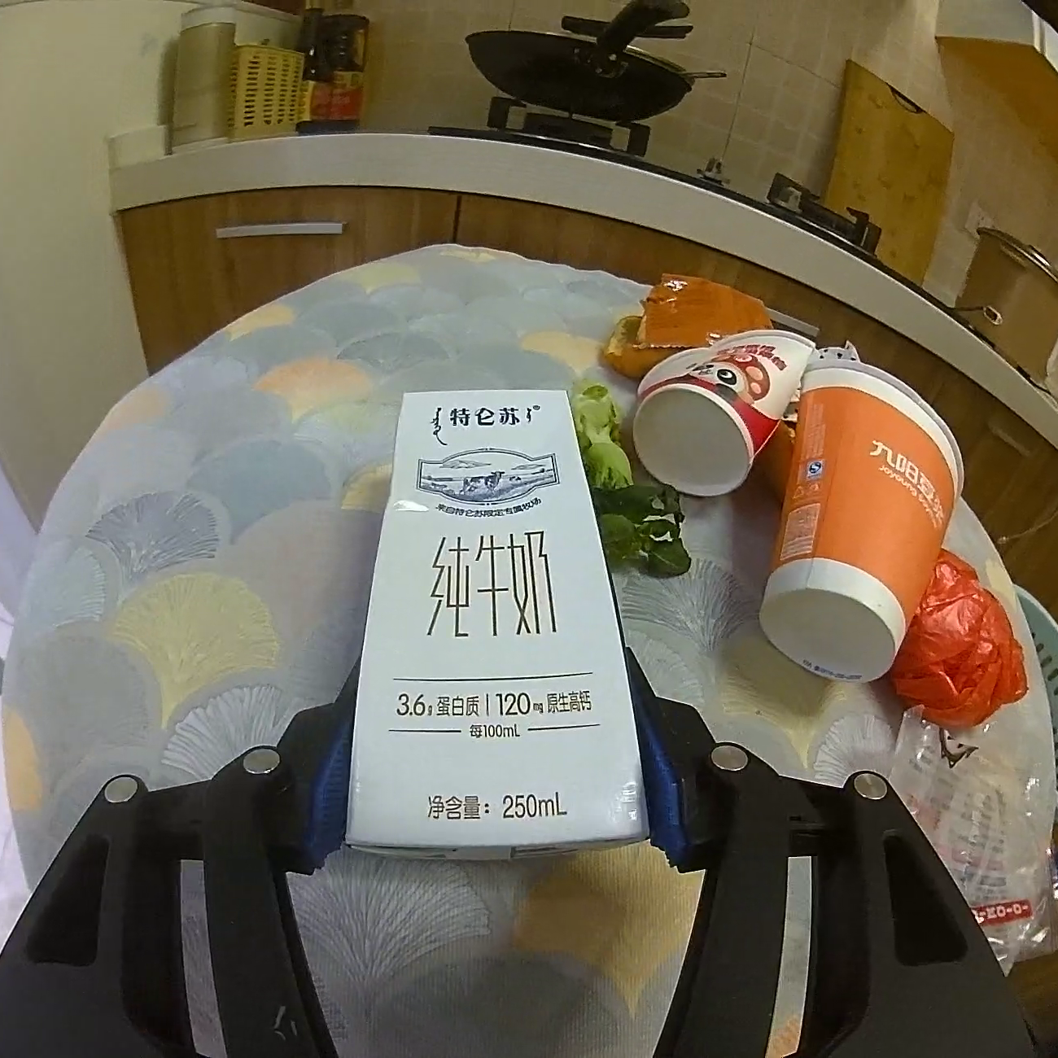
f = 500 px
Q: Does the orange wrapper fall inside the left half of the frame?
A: No.
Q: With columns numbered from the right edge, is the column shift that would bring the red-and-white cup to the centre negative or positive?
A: Positive.
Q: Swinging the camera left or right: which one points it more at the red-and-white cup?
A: Right.
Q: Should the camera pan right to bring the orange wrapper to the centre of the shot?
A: Yes.
